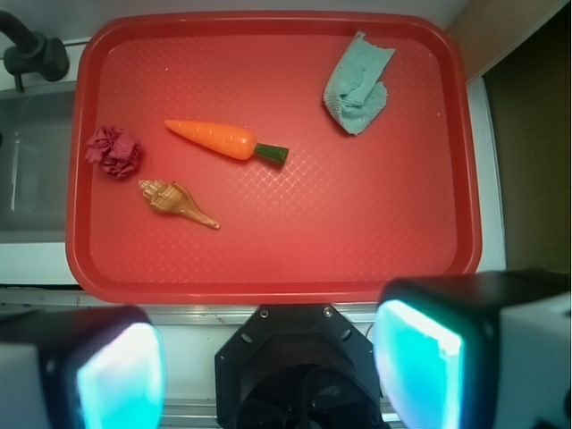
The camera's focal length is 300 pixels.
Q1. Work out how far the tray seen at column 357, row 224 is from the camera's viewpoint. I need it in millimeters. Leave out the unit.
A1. 291

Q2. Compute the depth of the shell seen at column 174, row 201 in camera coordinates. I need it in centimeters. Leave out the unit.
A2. 26.6

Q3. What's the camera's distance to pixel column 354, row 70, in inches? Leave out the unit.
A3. 11.5

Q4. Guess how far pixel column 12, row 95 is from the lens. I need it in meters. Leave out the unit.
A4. 0.302

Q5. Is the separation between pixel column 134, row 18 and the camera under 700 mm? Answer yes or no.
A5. Yes

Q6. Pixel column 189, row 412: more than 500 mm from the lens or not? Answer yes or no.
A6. No

